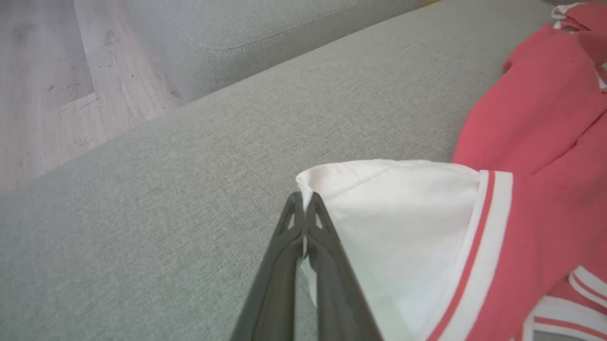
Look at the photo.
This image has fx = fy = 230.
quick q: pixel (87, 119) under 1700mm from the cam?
yes
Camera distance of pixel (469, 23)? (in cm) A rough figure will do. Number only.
31
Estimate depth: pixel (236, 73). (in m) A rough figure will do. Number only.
0.37
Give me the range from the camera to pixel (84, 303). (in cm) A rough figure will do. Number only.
14
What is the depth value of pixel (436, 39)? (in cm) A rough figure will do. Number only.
28
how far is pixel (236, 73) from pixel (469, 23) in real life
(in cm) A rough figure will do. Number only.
35
